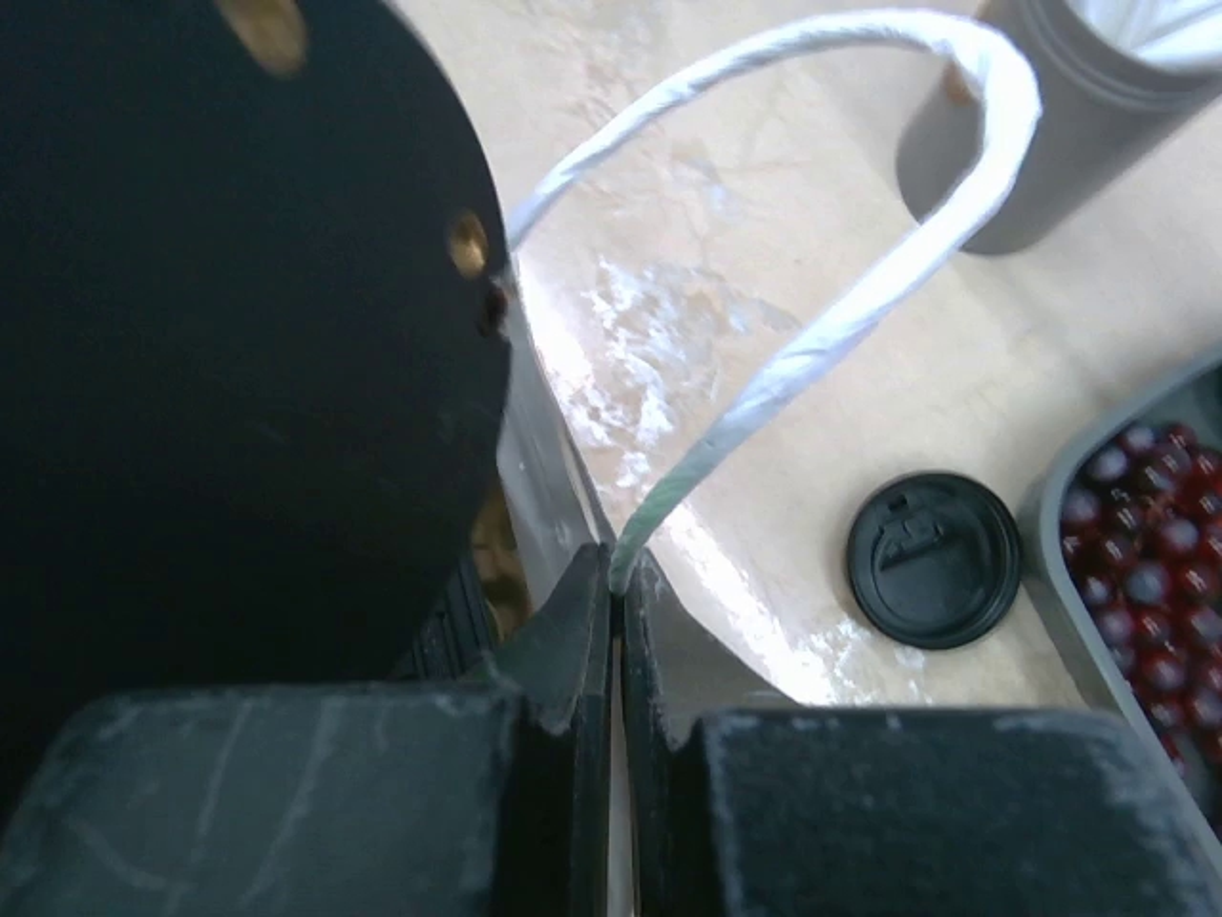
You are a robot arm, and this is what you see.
Would the black lid make it through a 2.2 inches-wide passage? no
